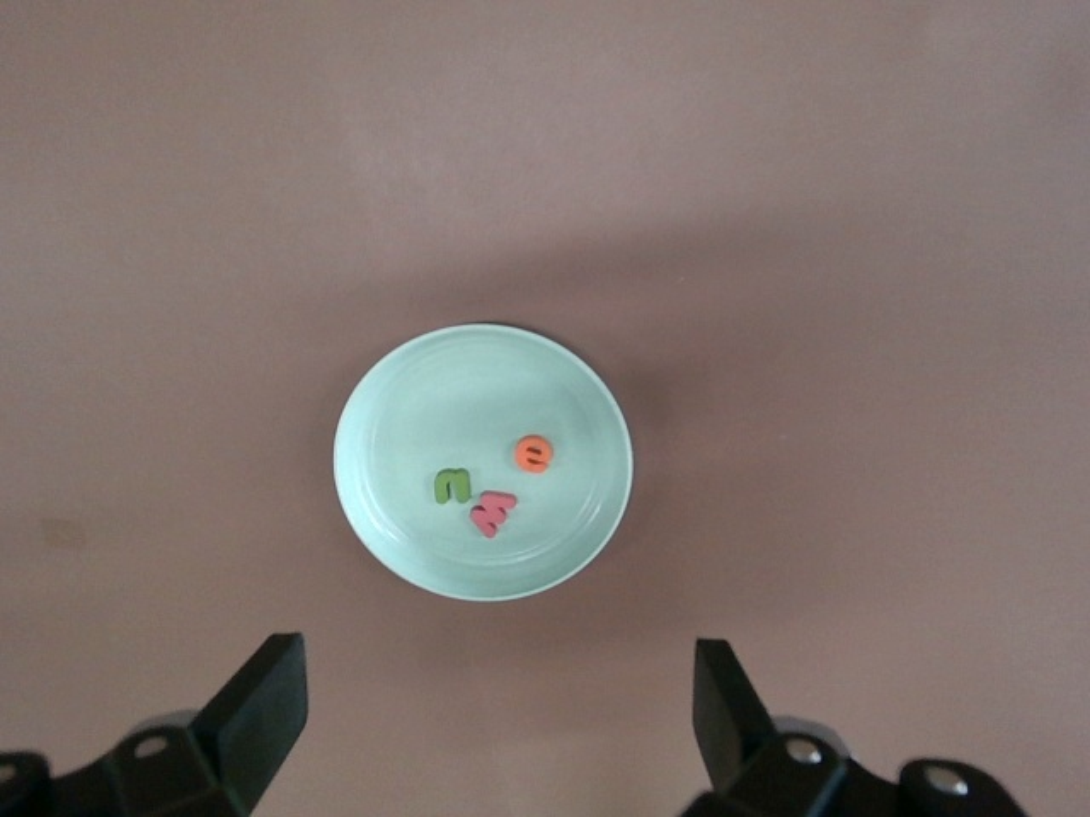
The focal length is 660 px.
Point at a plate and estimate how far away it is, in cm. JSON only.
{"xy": [430, 458], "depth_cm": 46.1}
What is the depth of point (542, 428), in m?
0.454
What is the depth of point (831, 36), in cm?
38.3
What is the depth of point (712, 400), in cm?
45.2
